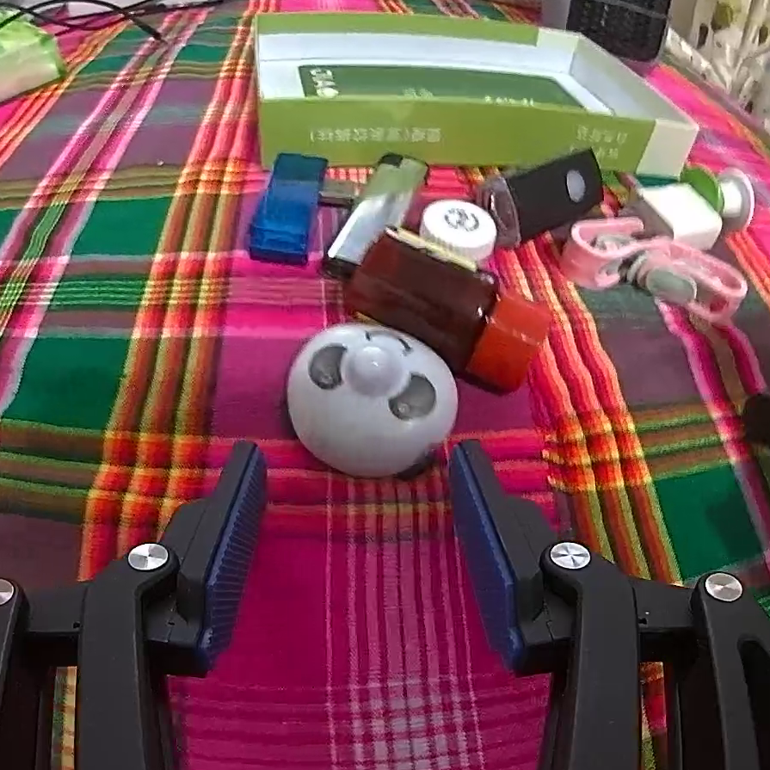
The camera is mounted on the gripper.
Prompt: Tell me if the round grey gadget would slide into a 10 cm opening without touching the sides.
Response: yes

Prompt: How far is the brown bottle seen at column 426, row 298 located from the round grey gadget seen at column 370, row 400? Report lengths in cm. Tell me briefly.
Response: Just about 3.2 cm.

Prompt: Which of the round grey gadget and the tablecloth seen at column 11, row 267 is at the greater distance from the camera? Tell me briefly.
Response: My answer is the tablecloth.

